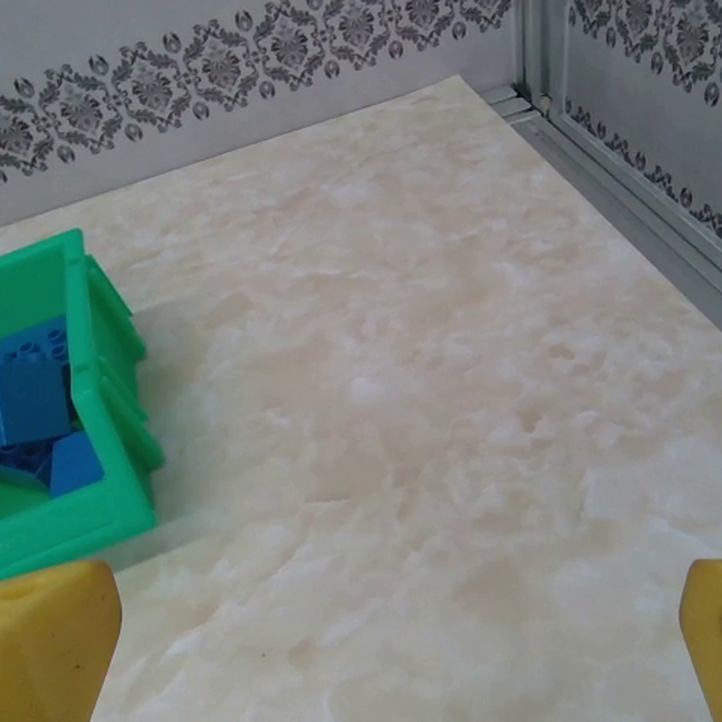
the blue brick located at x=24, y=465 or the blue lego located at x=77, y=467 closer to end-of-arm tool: The blue lego.
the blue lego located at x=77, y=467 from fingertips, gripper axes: Left 15.3 cm, down 9.3 cm, forward 16.5 cm.
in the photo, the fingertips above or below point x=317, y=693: Above.
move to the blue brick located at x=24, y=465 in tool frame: Left 19.8 cm, down 11.0 cm, forward 19.0 cm.
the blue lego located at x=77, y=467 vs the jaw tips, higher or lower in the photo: Higher.
